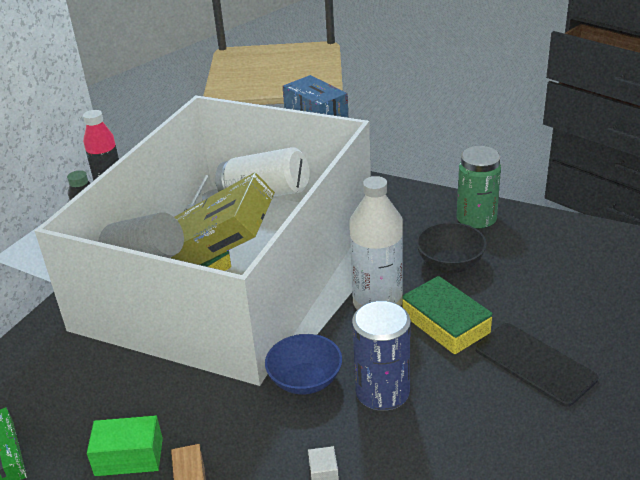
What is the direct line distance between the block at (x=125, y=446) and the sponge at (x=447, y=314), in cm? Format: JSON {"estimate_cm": 43.2}
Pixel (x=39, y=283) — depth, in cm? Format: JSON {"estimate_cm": 164.9}
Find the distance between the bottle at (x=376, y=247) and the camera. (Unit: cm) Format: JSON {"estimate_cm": 104.4}
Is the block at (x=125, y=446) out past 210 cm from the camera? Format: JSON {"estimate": false}
